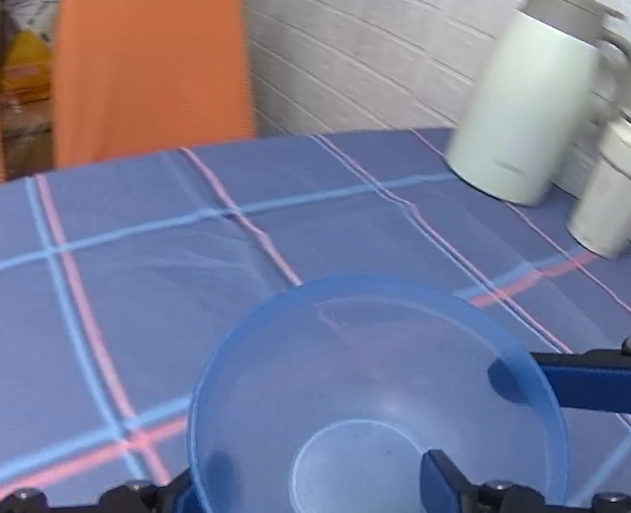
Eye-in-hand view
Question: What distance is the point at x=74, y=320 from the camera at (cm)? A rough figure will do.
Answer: 30

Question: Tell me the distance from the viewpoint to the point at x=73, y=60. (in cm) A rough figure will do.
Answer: 74

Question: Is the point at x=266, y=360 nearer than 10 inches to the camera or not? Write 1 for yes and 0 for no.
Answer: 1

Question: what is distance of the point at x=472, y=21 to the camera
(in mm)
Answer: 689

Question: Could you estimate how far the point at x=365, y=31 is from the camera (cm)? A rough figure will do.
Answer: 87

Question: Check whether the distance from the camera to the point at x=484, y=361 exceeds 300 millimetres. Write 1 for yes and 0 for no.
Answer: 0

